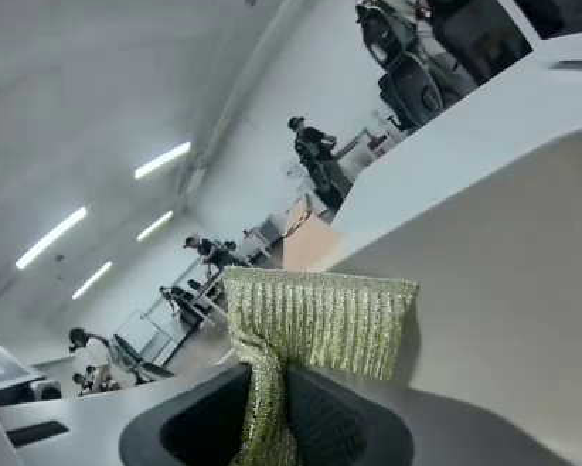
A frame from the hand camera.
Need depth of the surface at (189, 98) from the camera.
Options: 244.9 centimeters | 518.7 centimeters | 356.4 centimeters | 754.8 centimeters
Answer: 356.4 centimeters
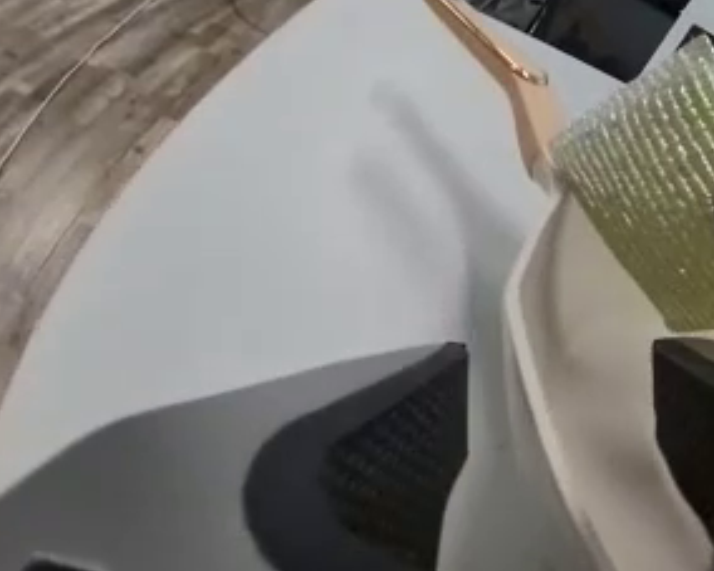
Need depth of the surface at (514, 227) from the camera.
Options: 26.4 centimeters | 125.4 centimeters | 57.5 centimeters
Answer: 26.4 centimeters
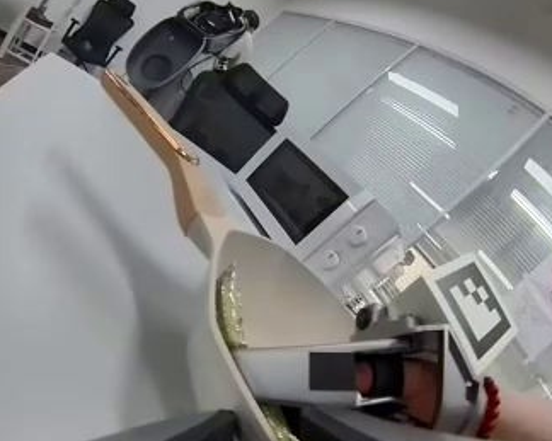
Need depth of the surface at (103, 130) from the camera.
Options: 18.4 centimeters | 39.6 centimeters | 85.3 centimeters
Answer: 39.6 centimeters
